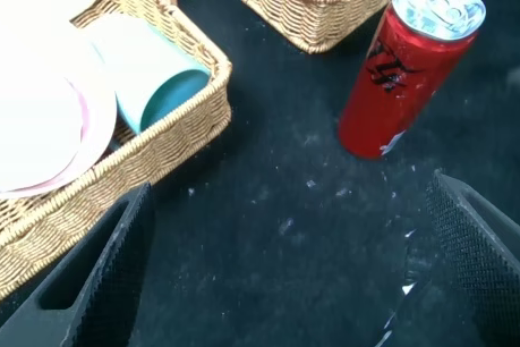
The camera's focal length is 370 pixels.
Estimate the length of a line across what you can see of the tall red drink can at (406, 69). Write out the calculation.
Real size: about 5.4 cm
Edge pixels: (370, 48), (436, 88)
Apparent size = sqrt((436 - 370)^2 + (88 - 48)^2) = 77 px
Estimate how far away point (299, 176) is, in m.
0.336
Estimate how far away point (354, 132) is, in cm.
31.8
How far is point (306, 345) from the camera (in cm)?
28.4
